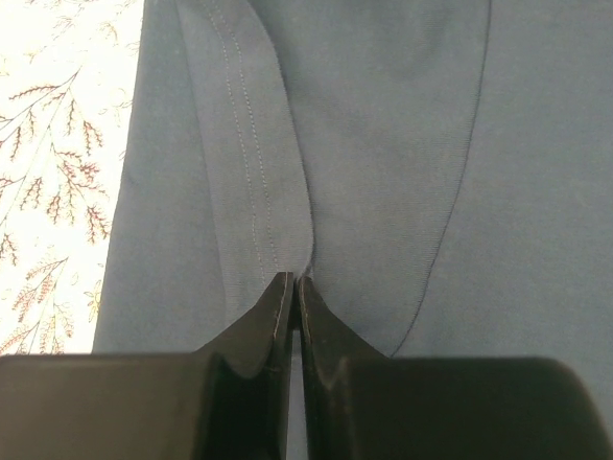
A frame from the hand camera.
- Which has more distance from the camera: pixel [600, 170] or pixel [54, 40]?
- Pixel [54, 40].
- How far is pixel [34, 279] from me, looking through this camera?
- Roughly 18.7 cm.
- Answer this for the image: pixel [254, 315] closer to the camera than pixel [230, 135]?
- Yes.
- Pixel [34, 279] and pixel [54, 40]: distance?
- Roughly 11.5 cm.
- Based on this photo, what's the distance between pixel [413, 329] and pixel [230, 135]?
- Roughly 10.8 cm.
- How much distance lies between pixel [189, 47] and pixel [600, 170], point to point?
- Roughly 17.4 cm.
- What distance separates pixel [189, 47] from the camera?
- Roughly 18.0 cm.
